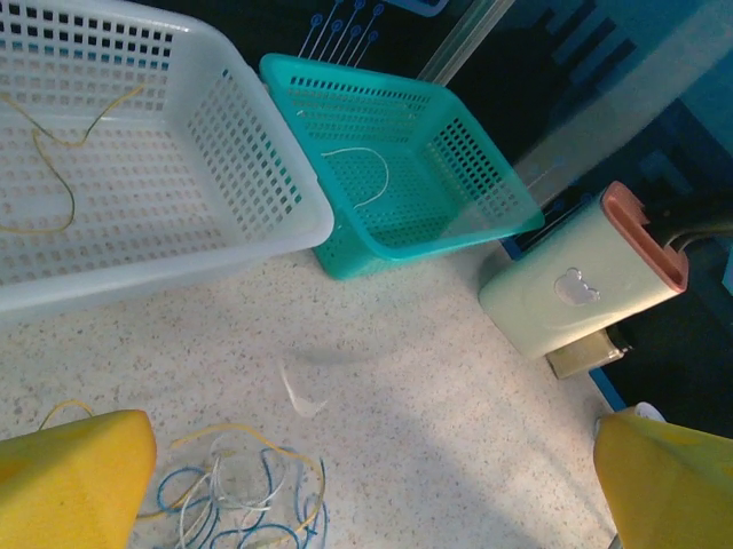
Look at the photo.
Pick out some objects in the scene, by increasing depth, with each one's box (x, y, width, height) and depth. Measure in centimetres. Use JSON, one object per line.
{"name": "white string", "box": [210, 433, 77, 83], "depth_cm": 31.3}
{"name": "white plastic basket", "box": [0, 0, 333, 321], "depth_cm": 44.7}
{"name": "teal plastic basket", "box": [260, 54, 284, 225], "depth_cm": 67.2}

